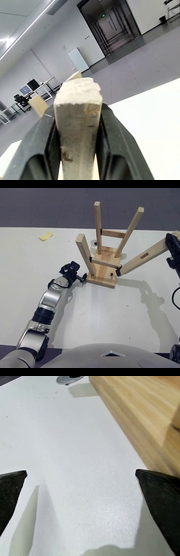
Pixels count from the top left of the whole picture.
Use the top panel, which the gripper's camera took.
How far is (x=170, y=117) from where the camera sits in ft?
1.020

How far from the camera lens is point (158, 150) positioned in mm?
256

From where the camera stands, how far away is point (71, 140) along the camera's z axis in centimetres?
6.6

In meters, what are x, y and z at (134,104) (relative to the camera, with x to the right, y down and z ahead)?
(0.162, 0.053, 0.434)

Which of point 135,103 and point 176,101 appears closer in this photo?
point 176,101

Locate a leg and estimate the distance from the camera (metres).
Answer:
(78,113), 0.060 metres

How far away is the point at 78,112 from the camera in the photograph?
60 millimetres

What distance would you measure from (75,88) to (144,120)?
0.335 metres

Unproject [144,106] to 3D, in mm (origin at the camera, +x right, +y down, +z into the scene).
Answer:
(180, 55, 396)

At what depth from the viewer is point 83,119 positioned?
0.202 ft

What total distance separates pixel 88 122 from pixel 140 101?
412 millimetres

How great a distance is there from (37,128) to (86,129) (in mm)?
27

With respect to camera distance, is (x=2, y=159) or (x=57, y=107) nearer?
(x=57, y=107)

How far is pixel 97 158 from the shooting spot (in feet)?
0.230

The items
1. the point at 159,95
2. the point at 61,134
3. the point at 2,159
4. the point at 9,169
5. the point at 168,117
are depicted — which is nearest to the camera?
the point at 9,169

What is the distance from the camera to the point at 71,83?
0.254 feet

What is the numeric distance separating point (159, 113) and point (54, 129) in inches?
14.04

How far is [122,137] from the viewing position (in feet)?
0.190
